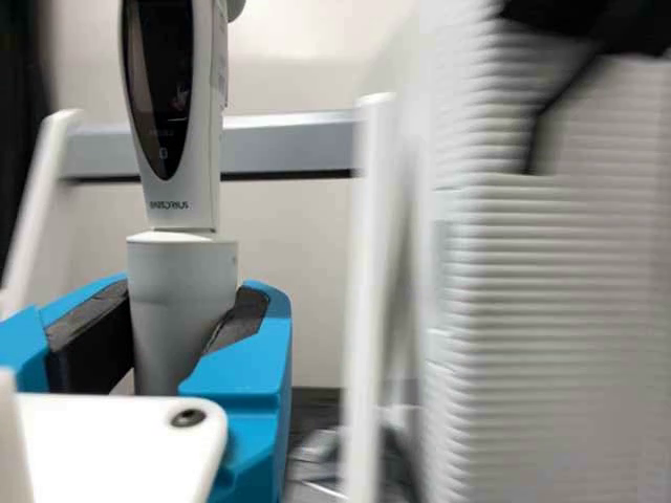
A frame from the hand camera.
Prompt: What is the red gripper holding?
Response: The gripper is blue and black, not red; it holds a white handheld device with a dark panel.

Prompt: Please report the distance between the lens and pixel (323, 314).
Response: 37.9 inches.

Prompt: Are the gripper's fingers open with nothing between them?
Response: No, they hold a white device.

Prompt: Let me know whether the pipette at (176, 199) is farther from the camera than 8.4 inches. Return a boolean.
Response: False

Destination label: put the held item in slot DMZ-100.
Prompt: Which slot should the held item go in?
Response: DMZ-100

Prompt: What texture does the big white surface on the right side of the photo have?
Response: It has many horizontal ridges, blurred in the photo.

